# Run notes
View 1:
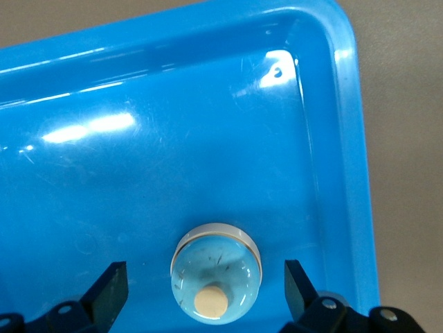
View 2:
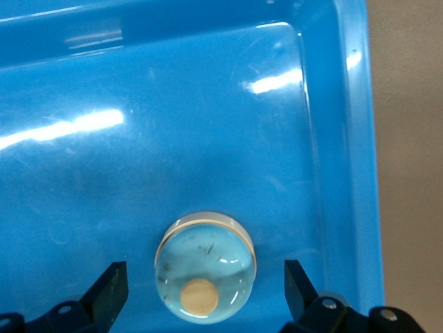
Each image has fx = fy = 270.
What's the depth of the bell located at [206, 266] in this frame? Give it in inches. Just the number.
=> 5.6
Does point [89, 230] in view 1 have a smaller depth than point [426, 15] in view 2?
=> Nope
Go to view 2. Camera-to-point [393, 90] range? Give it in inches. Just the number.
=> 6.4
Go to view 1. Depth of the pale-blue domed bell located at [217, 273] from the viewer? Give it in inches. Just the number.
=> 6.3
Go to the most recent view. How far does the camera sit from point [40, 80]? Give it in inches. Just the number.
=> 6.4
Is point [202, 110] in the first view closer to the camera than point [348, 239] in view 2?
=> Nope
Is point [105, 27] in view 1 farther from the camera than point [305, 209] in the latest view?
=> Nope
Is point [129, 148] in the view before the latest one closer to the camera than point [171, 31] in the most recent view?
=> Nope
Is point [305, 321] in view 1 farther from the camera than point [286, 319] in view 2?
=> Nope
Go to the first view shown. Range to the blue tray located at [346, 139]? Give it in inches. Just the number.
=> 5.8
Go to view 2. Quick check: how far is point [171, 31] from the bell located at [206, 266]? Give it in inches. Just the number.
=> 5.2
